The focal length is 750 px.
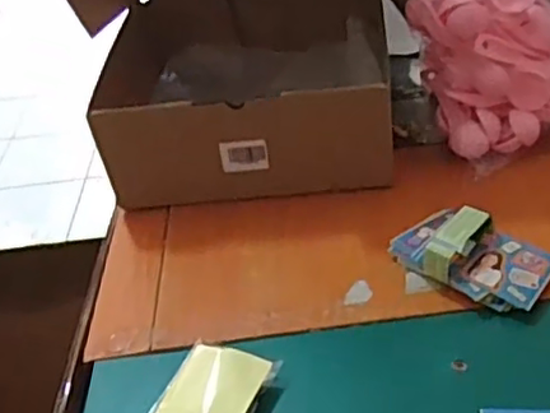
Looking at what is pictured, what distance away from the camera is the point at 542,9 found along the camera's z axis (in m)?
0.670

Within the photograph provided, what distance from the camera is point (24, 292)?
1035 mm

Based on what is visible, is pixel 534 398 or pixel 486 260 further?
pixel 486 260

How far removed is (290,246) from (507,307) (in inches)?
7.07

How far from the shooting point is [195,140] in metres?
0.652

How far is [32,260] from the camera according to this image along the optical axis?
1.031m

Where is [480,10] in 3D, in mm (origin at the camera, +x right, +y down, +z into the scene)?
(180, -171, 644)

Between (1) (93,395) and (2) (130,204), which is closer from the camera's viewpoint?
(1) (93,395)

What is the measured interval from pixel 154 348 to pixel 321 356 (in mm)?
124

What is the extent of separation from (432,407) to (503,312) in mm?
96

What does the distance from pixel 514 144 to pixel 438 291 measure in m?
0.192

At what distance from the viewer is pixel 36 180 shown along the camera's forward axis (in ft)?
7.669

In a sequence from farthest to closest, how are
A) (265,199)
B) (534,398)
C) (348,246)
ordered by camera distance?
1. (265,199)
2. (348,246)
3. (534,398)

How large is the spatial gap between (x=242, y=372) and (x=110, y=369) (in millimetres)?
100

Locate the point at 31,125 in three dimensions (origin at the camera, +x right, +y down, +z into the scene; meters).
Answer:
(-0.770, -0.257, 2.422)

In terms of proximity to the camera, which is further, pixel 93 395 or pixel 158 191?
pixel 158 191

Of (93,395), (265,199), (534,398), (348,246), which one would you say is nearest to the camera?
(534,398)

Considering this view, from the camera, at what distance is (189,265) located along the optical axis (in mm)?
620

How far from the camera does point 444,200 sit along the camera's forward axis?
0.638 meters

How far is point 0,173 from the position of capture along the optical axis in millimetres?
2322

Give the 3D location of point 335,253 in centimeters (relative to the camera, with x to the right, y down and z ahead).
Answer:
(4.9, 3.7, 60.2)

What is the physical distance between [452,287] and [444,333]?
37mm

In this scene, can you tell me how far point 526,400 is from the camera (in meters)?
0.473
